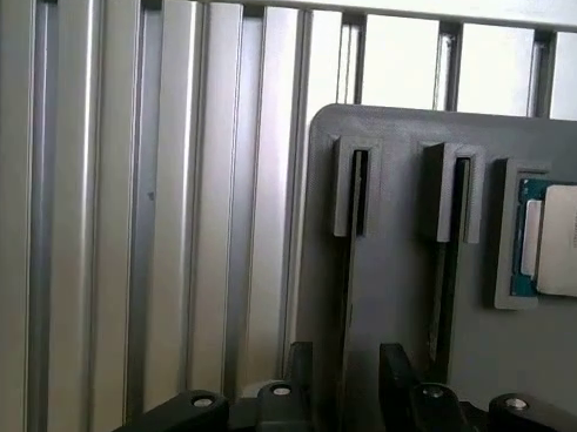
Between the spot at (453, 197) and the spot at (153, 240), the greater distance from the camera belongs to the spot at (153, 240).
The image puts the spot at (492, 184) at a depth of 179mm.
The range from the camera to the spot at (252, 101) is 190mm.
